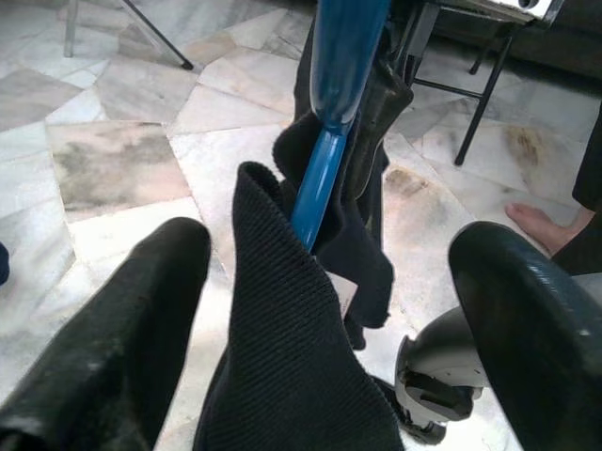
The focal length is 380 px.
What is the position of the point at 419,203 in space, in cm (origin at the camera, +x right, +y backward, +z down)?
(32.5, -101.7, -6.8)

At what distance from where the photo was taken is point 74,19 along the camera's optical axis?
1136mm

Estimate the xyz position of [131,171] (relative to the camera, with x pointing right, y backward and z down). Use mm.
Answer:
(-456, -1014, -154)

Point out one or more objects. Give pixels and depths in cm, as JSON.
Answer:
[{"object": "garment", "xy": [292, 337], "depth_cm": 8.2}]

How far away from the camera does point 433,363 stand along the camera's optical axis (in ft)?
1.296

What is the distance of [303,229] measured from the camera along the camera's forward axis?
105 millimetres

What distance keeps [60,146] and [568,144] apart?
1.515 metres

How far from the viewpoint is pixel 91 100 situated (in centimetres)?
114.4

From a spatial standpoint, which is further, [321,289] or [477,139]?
[477,139]

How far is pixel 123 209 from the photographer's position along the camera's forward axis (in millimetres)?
954

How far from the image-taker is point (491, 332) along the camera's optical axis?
0.081m

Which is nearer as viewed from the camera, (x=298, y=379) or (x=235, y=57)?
(x=298, y=379)

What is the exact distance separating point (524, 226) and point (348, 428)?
1086 mm

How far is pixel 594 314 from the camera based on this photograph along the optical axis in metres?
0.061

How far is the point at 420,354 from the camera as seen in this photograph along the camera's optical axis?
1.360 ft

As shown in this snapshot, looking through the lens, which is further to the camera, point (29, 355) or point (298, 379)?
point (29, 355)

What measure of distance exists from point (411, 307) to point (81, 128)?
1.033 meters

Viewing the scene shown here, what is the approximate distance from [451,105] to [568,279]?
4.249 ft
